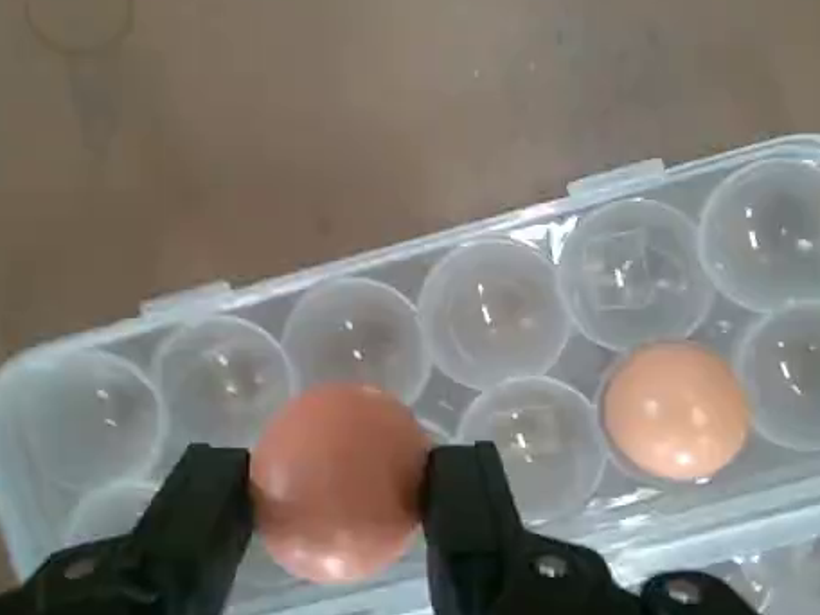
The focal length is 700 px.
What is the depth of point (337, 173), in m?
0.257
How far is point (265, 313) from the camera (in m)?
0.233
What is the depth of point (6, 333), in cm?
26.7
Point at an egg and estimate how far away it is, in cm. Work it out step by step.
Location: (338, 457)
Opposite edges: (322, 580), (350, 383)
Size in pixels = √((350 - 322)² + (580 - 383)²) = 199 px
Actual size ≈ 3.6 cm
Depth = focal length · actual size / size in pixels = 700 · 3.6 / 199 = 12.7 cm
